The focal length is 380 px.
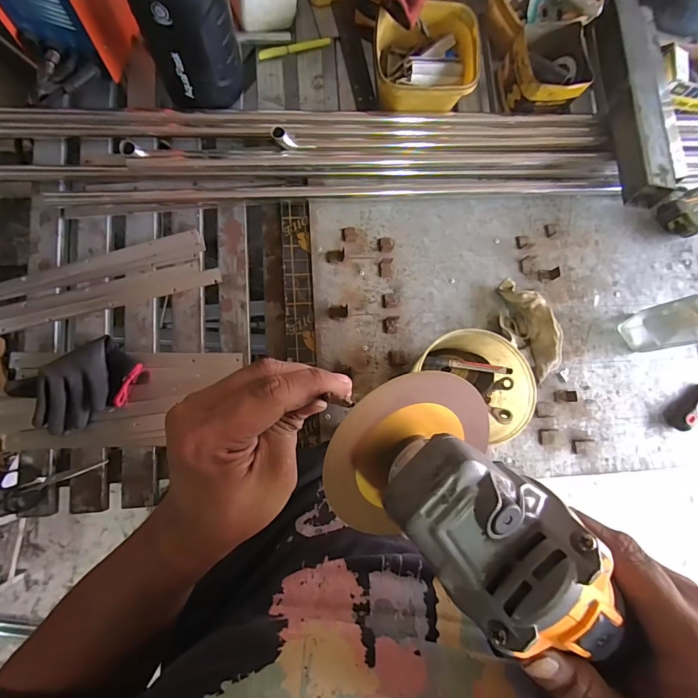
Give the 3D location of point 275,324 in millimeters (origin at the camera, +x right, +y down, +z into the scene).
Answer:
(-125, -40, 648)

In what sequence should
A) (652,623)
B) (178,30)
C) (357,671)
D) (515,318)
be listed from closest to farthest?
(652,623) < (357,671) < (178,30) < (515,318)

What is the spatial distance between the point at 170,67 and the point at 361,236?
1.242 feet

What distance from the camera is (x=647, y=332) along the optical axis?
26.24 inches

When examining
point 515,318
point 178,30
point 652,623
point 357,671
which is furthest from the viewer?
point 515,318

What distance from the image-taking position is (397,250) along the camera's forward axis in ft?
2.221

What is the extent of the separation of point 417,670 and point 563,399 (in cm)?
56.8

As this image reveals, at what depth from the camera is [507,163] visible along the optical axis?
0.709 meters

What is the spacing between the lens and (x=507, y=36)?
0.723 meters

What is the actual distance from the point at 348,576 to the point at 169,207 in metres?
0.639

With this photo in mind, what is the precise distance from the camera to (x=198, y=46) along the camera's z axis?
0.556 meters

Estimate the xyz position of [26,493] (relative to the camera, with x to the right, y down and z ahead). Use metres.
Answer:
(-0.486, 0.218, 0.555)

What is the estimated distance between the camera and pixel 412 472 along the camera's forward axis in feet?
0.567

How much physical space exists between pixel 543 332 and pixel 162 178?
685mm

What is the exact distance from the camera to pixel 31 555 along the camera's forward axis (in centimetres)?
128.8

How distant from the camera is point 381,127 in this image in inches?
28.59

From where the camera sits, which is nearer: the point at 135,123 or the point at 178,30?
the point at 178,30

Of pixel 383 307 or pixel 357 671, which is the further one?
pixel 383 307

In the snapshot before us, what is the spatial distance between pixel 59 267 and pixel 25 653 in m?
0.562

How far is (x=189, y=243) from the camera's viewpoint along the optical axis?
0.644 m

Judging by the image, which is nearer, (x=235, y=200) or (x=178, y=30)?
(x=178, y=30)

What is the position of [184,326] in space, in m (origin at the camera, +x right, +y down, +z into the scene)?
(-0.276, -0.037, 0.633)

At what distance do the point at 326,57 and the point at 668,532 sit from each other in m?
2.026
